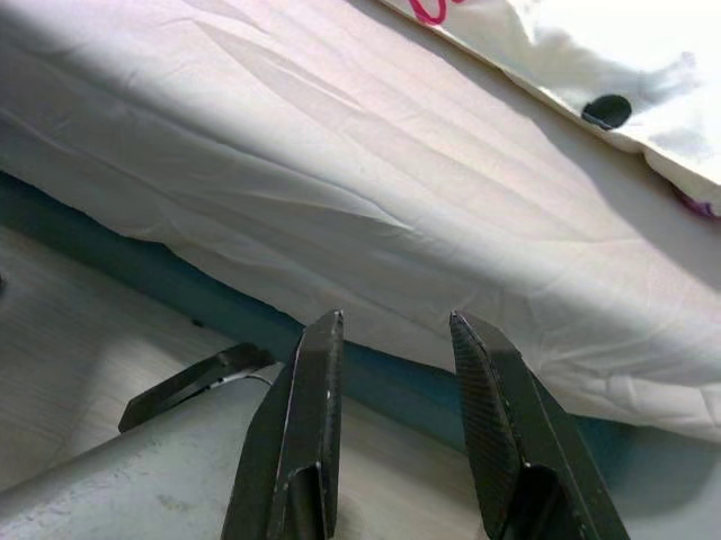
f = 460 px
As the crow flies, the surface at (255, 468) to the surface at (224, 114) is 19.1 cm.
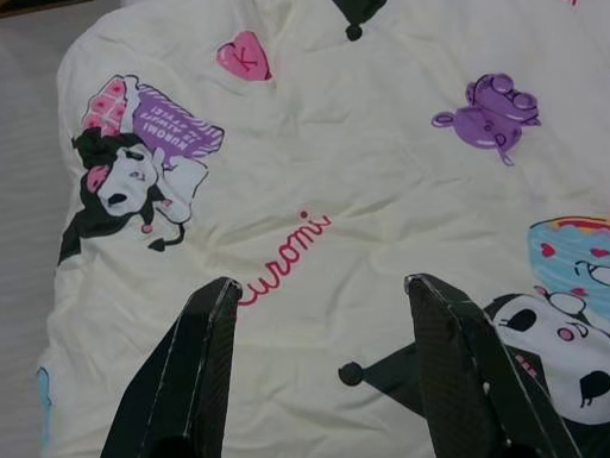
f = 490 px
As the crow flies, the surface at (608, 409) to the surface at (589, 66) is 36.1 cm.
